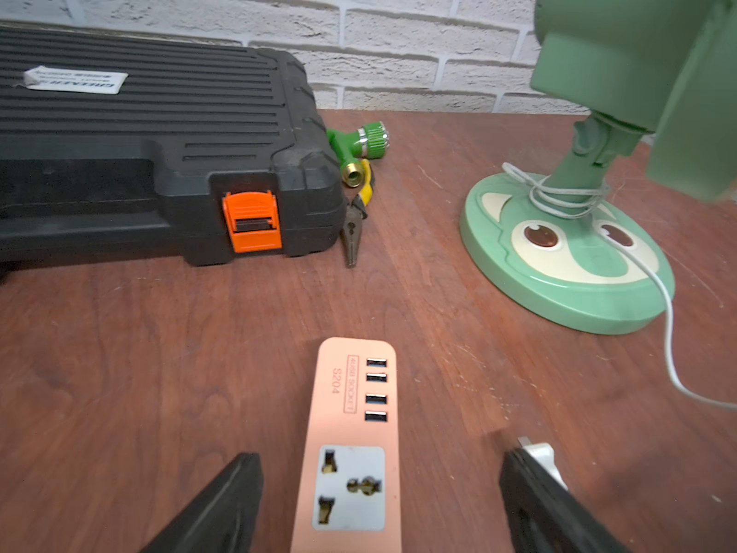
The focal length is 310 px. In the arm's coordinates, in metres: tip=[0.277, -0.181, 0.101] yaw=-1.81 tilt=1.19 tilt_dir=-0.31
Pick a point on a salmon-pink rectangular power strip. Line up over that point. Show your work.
Salmon-pink rectangular power strip: pixel (349, 486)
Spot straight below the gripper: (361, 494)
Error right in the image ≈ -0.005 m
Error up in the image ≈ 0.003 m
Image right, in the arm's axes = (cos(yaw), sin(yaw)) = (cos(-1.81), sin(-1.81)) = (-0.237, -0.972)
Image up, in the arm's axes = (-sin(yaw), cos(yaw)) = (0.972, -0.237)
Move = error right × image right + error up × image up = -0.005 × (-0.237, -0.972) + 0.003 × (0.972, -0.237) = (0.004, 0.004) m
Target = tip + move = (0.277, -0.181) + (0.004, 0.004) = (0.281, -0.177) m
Length of the move = √(0.004² + 0.004²) = 0.006 m
Lined up before moving (within 0.02 m)? 0.006 < 0.02, so yes
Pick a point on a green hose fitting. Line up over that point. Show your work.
Green hose fitting: pixel (358, 144)
Spot straight below the gripper: (361, 494)
Error right in the image ≈ -0.017 m
Error up in the image ≈ 0.342 m
Image right, in the arm's axes = (cos(yaw), sin(yaw)) = (cos(-1.81), sin(-1.81)) = (-0.237, -0.972)
Image up, in the arm's axes = (-sin(yaw), cos(yaw)) = (0.972, -0.237)
Move = error right × image right + error up × image up = -0.017 × (-0.237, -0.972) + 0.342 × (0.972, -0.237) = (0.336, -0.065) m
Target = tip + move = (0.277, -0.181) + (0.336, -0.065) = (0.613, -0.246) m
Length of the move = √(0.336² + (-0.065)²) = 0.342 m
Lined up before moving (within 0.02 m)? 0.342 ≥ 0.02, so no
